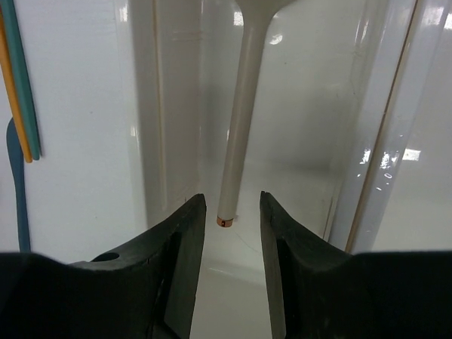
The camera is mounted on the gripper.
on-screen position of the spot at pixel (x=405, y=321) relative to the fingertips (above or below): below
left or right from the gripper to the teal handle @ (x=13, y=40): left
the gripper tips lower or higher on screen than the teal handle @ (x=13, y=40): lower
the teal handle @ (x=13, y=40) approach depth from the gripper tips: 10.3 centimeters
